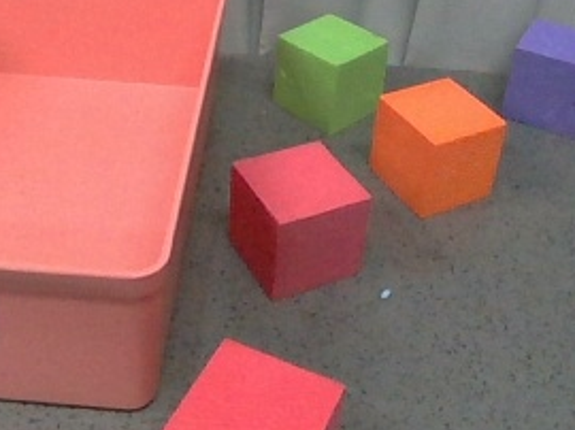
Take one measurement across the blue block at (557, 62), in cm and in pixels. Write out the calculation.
True size ≈ 8.4 cm
Endpoints: (536, 127), (570, 26)
Apparent size = √((570 − 536)² + (127 − 26)²) = 107 px
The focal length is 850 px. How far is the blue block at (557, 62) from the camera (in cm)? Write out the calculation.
Distance = focal length × true size ÷ apparent size = 850 × 8.4 ÷ 107 = 66.7 cm
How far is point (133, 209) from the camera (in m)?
0.55
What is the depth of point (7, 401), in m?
0.42
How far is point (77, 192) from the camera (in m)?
0.56
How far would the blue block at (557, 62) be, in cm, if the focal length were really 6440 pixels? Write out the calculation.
Distance = focal length × true size ÷ apparent size = 6440 × 8.4 ÷ 107 = 505.6 cm
